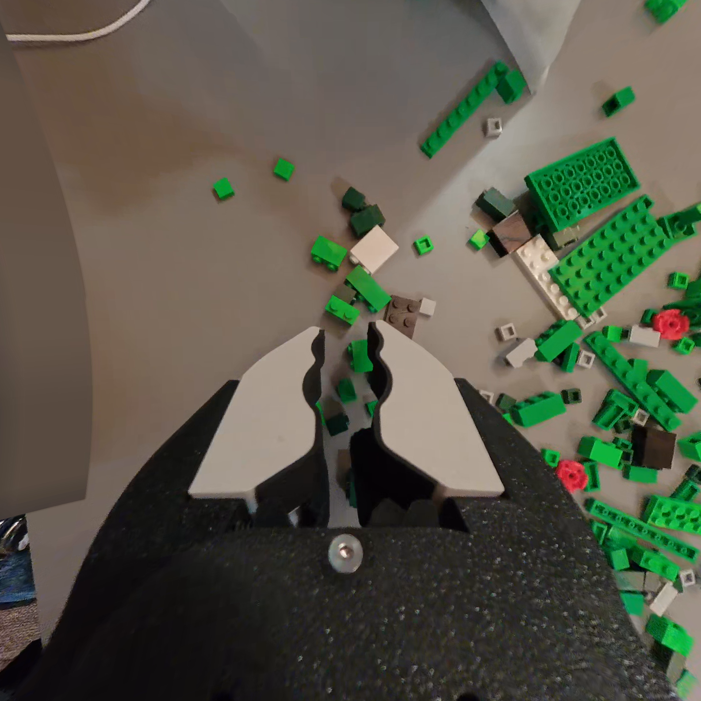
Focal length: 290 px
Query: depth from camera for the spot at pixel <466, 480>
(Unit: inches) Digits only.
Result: 2.6
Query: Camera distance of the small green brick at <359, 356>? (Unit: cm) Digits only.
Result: 14.8
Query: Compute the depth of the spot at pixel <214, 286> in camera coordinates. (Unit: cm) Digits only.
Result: 15.2
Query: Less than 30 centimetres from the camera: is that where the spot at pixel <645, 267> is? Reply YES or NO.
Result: YES
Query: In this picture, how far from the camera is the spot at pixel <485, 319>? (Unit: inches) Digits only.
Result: 6.3
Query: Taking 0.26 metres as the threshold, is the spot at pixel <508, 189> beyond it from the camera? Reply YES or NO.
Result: NO
